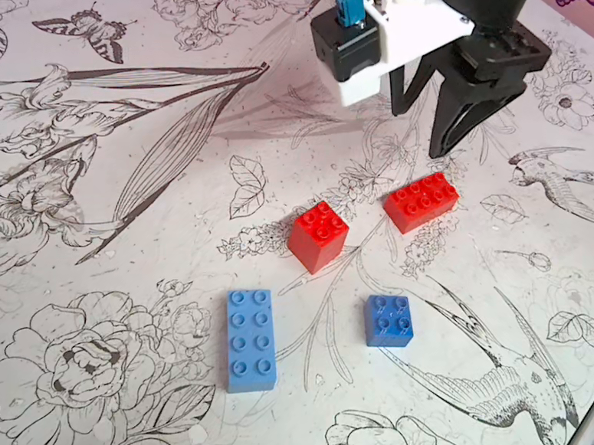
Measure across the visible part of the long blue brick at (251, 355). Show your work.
Real size ≈ 6.6 cm
Edge pixels: (250, 290), (253, 391)
Size in the image = √((253 - 250)² + (391 - 290)²) = 101 px
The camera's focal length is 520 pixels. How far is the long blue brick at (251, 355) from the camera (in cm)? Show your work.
Depth = focal length × real size / size in the image = 520 × 6.6 / 101 = 34.0 cm
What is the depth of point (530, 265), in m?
0.477
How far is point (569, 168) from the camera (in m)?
0.566
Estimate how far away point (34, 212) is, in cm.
39.4
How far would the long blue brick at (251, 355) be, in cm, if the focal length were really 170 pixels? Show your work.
Depth = focal length × real size / size in the image = 170 × 6.6 / 101 = 11.1 cm
